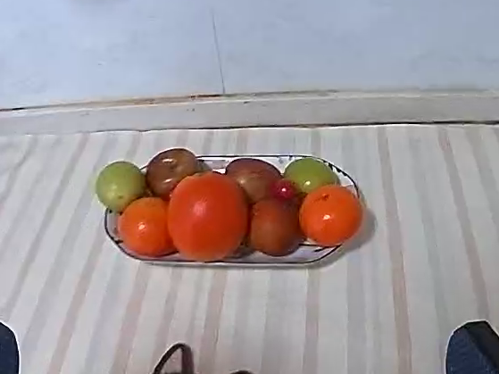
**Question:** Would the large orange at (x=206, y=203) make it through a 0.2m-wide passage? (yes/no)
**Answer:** Yes.

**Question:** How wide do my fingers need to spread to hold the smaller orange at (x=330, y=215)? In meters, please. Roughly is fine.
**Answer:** Roughly 0.06m.

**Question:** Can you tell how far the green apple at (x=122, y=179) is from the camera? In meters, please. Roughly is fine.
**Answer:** Roughly 0.58m.

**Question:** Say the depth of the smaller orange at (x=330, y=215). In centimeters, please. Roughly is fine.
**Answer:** Roughly 52cm.

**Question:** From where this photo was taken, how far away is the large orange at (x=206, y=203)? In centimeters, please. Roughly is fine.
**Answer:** Roughly 51cm.

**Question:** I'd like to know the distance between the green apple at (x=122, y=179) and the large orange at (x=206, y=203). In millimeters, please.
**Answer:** Roughly 116mm.

